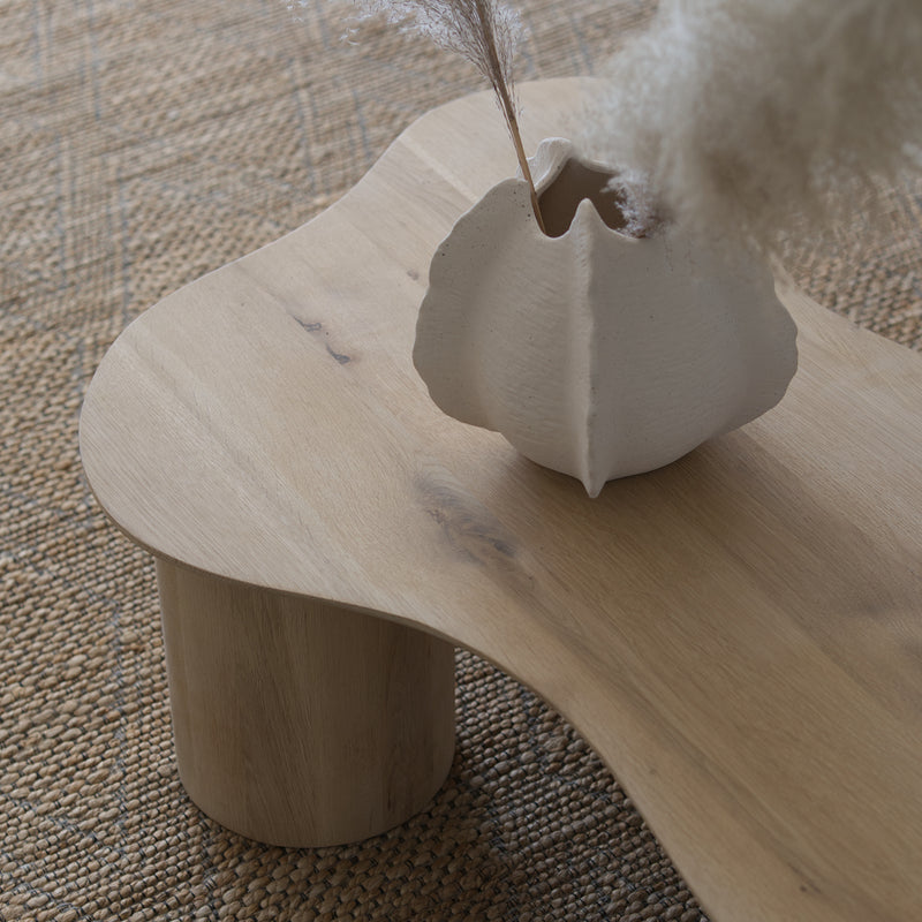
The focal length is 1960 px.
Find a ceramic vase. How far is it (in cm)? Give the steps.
Location: (597, 329)
Edges: (431, 280), (787, 380)
Apparent size = sqrt((787 - 431)^2 + (380 - 280)^2) = 370 px
Physical size ≈ 22.0 cm
Depth = focal length * physical size / apparent size = 1960 * 22.0 / 370 = 116.5 cm
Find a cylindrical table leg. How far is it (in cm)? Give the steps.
Location: (302, 710)
Edges: (164, 634), (438, 786)
Apparent size = sqrt((438 - 164)^2 + (786 - 634)^2) = 313 px
Physical size ≈ 22.0 cm
Depth = focal length * physical size / apparent size = 1960 * 22.0 / 313 = 137.8 cm
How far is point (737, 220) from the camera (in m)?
1.026
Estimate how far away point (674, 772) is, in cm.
108.2
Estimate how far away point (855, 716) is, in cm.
110.9
